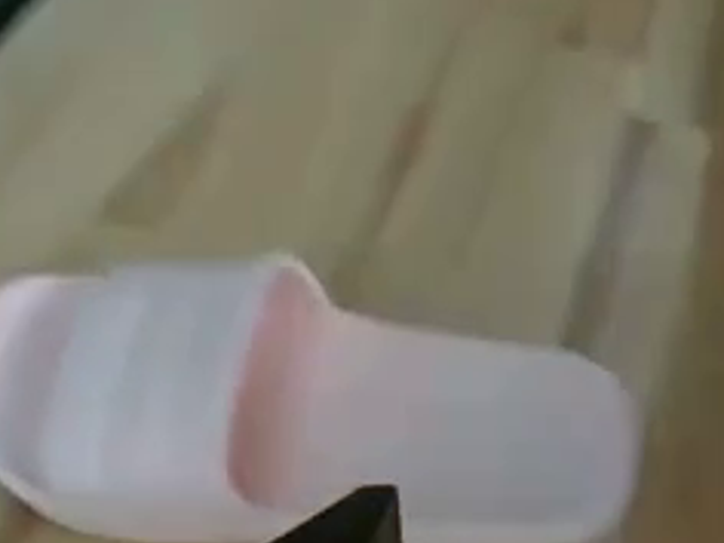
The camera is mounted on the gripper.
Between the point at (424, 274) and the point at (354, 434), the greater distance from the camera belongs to the point at (424, 274).
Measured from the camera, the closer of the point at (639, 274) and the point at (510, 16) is the point at (639, 274).
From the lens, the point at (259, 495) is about 0.344 meters away.
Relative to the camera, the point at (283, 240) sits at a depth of 0.454 meters.
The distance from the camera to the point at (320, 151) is 0.486 meters.
